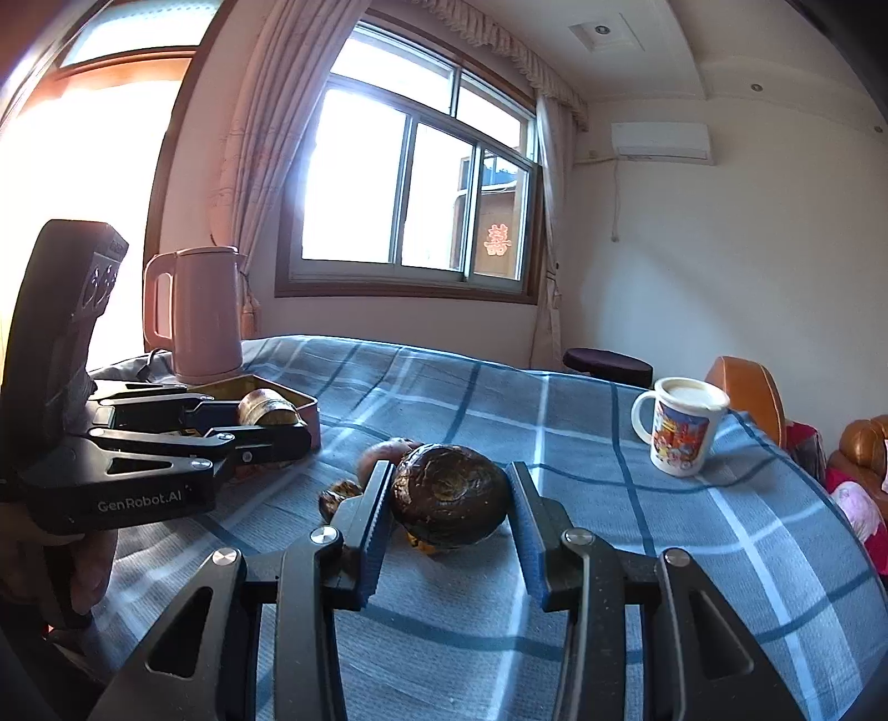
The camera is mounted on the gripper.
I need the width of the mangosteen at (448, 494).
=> approx. 3.7 centimeters
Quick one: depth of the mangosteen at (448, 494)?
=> approx. 9.7 centimeters
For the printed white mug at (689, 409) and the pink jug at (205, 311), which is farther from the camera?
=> the pink jug
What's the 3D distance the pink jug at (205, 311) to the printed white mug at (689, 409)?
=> approx. 68.5 centimeters
